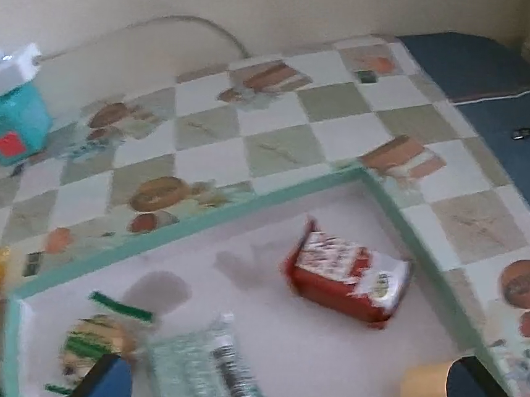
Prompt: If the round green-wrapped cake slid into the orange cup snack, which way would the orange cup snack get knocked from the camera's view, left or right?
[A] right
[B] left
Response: [A] right

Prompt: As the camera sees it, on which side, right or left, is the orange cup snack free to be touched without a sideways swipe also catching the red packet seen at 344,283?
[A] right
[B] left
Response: [A] right

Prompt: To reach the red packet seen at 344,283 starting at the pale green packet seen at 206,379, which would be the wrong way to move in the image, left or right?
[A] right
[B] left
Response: [B] left

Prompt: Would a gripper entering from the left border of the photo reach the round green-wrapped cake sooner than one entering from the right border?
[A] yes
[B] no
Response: [A] yes

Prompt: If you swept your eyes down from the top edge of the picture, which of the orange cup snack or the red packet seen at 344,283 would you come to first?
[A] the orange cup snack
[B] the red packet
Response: [B] the red packet

